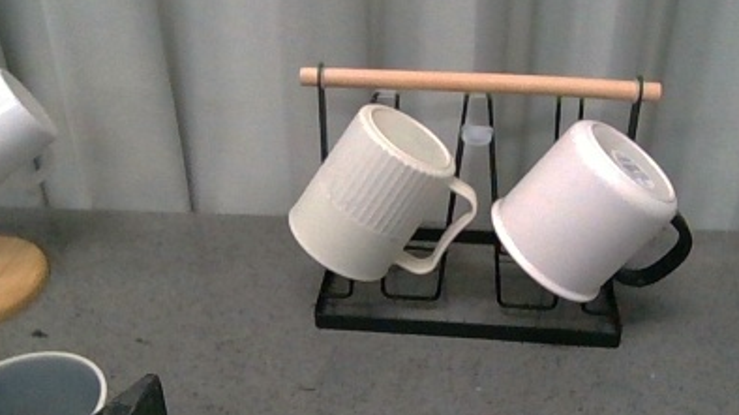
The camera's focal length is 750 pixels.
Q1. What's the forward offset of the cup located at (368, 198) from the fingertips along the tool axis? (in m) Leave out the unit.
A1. 0.348

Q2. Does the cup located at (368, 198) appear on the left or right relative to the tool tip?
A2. left

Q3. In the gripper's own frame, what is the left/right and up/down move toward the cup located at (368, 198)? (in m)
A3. 0.027 to the left, 0.154 down

